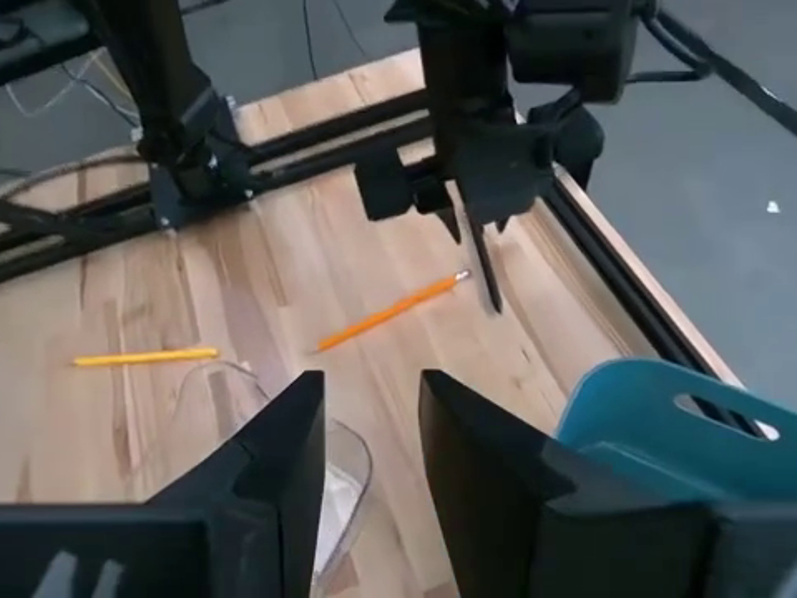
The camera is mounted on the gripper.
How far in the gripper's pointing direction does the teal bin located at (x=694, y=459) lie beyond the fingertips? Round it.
10 inches

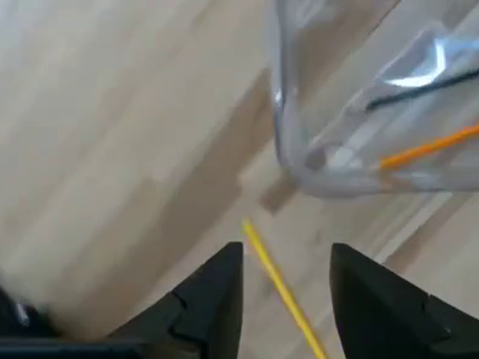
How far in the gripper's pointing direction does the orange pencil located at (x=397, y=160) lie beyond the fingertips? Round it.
8 inches

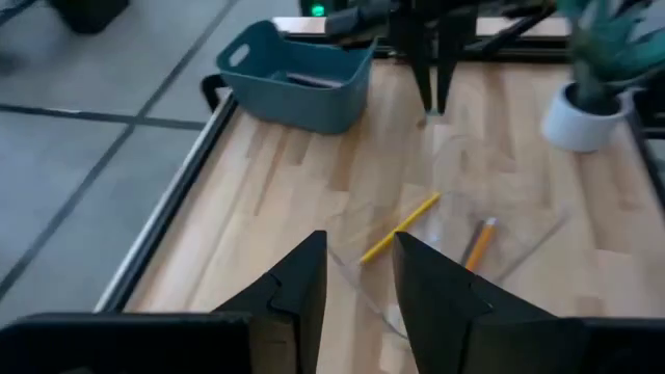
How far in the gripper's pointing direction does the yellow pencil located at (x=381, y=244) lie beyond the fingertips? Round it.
13 inches

